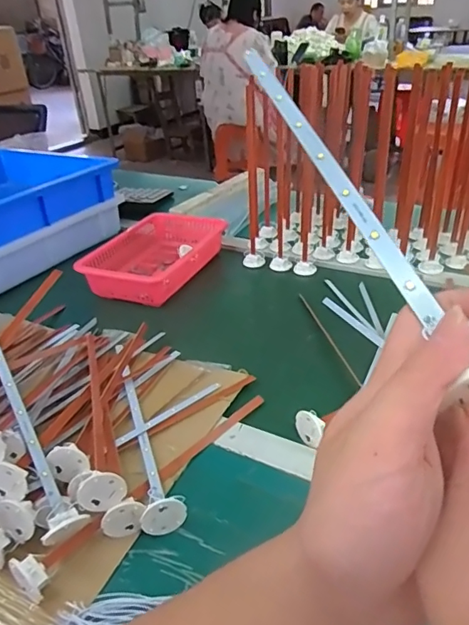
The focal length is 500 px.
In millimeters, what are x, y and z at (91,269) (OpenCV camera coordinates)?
(-237, -71, 830)

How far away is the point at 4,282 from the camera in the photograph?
87.4 centimetres

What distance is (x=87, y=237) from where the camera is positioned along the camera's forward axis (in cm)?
99.4

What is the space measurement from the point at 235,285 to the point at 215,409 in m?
0.34

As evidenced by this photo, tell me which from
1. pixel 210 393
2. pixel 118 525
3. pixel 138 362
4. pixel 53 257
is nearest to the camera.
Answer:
pixel 118 525

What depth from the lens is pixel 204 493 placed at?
0.48 meters

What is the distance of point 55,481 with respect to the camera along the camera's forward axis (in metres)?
0.45

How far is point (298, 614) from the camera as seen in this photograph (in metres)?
0.18

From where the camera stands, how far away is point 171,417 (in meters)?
0.56

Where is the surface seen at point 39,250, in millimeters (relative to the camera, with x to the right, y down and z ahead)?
(-355, -114, 912)

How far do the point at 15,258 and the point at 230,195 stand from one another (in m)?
0.47

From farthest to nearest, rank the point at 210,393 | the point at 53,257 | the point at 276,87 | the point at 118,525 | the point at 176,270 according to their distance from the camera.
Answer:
the point at 53,257, the point at 176,270, the point at 210,393, the point at 118,525, the point at 276,87

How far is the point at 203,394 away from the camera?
58.8cm

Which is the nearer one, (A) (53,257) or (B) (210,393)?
(B) (210,393)

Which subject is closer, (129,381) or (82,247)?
(129,381)

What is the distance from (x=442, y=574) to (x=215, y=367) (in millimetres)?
483

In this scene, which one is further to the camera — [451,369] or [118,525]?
[118,525]

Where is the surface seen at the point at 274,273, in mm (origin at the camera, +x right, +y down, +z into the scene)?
(70, -69, 869)

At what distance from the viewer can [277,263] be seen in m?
0.88

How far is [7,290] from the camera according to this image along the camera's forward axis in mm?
889

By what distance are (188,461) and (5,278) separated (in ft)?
1.81

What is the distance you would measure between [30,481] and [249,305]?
44.7cm
